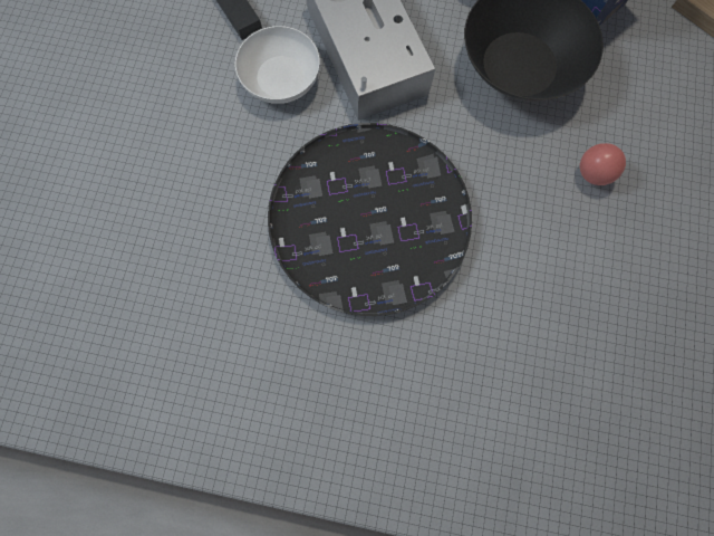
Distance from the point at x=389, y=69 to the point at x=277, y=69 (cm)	13.4 centimeters
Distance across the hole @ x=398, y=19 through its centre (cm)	1.1 centimeters
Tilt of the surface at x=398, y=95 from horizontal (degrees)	90°
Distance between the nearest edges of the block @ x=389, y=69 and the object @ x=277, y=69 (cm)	1.6 centimeters
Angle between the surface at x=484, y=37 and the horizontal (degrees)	48°
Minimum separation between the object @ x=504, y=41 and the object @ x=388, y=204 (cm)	8.1 centimeters
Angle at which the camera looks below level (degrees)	76°
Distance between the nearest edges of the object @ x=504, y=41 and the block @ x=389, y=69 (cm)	3.6 centimeters
